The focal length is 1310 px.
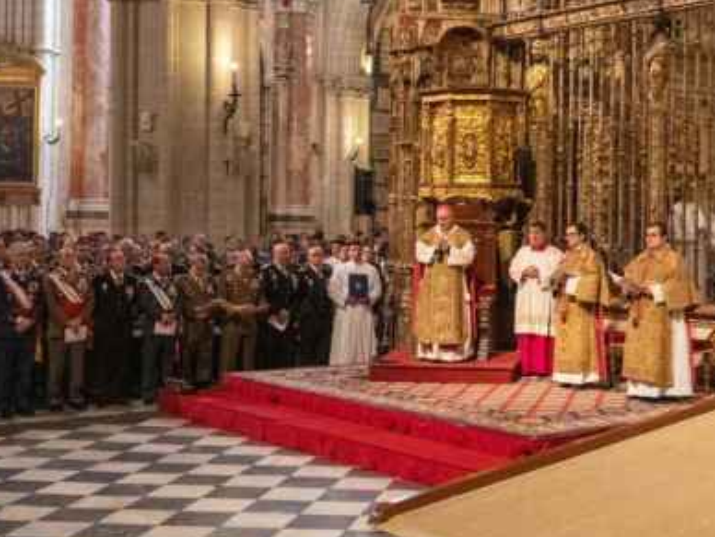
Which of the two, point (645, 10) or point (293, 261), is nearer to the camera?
point (645, 10)

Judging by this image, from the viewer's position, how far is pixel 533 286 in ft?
37.4

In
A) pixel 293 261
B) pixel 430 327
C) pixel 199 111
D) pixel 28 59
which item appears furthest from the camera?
pixel 28 59

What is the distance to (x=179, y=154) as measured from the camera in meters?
20.0

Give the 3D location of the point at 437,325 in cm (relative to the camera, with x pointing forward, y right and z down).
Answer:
(1191, 74, 52)

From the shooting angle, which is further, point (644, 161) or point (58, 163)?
point (58, 163)

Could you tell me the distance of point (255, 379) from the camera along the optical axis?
12110mm

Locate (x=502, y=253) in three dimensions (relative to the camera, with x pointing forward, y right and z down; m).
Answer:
(12.42, 1.38, -0.14)

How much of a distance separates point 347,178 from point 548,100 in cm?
1799

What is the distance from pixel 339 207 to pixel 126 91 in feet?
34.3

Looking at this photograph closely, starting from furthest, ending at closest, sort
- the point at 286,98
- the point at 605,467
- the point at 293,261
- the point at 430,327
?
1. the point at 286,98
2. the point at 293,261
3. the point at 430,327
4. the point at 605,467

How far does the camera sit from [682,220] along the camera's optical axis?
37.8 ft

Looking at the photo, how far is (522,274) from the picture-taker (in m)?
11.4

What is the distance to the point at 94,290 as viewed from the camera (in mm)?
12610

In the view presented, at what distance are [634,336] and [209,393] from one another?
4294 millimetres

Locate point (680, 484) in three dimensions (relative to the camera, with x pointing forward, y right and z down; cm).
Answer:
(738, 185, 124)

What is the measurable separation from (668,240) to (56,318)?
5581 millimetres

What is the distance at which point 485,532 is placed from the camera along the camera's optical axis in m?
7.28

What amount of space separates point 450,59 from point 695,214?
9.27ft

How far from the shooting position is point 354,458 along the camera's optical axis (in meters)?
9.87

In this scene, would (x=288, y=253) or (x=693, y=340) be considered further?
(x=288, y=253)

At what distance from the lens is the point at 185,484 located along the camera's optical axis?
9.30 m

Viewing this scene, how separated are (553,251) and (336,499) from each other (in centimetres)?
378
